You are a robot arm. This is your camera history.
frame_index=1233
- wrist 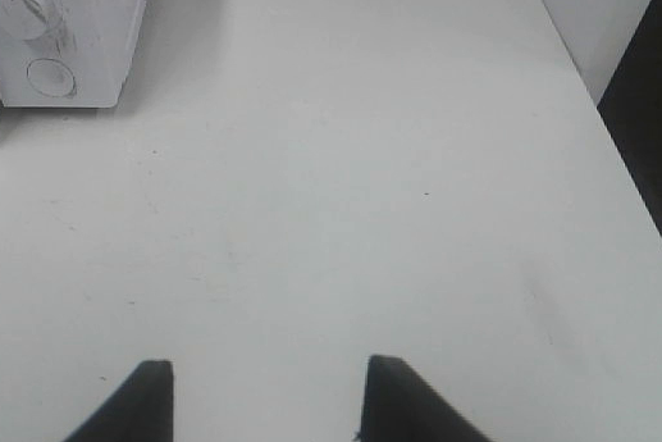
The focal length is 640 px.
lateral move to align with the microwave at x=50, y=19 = 14.3 cm left
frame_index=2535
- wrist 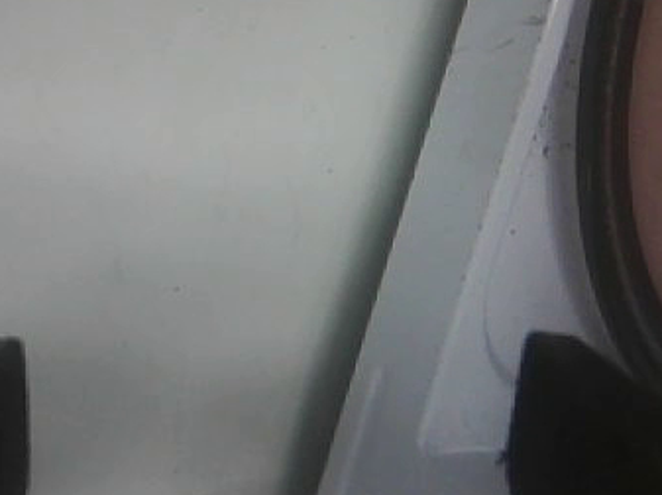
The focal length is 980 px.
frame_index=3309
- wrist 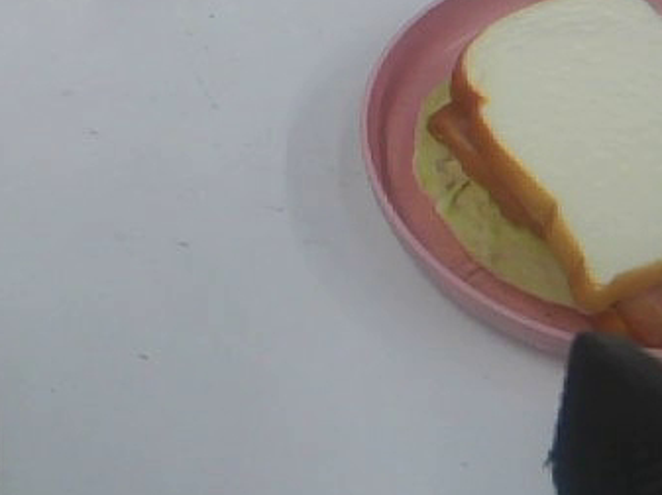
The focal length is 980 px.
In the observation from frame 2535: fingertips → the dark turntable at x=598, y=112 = 14.3 cm
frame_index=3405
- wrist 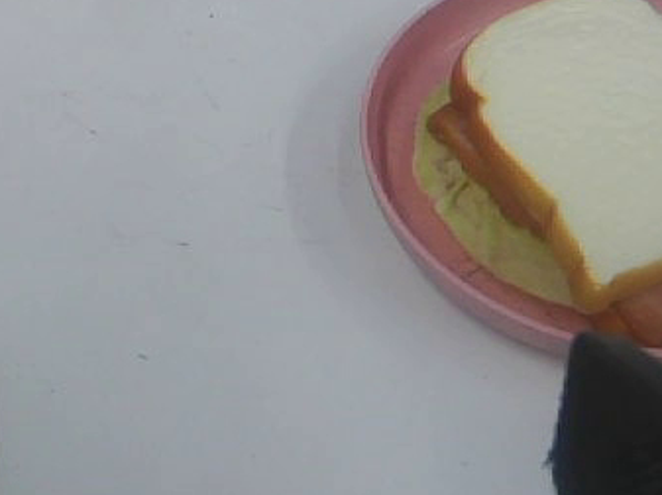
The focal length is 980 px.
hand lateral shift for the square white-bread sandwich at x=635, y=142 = 14.3 cm right
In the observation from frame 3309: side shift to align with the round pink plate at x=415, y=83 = 7.3 cm right
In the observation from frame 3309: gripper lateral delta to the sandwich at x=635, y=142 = 14.3 cm right
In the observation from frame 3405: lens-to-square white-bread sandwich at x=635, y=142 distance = 37.4 cm
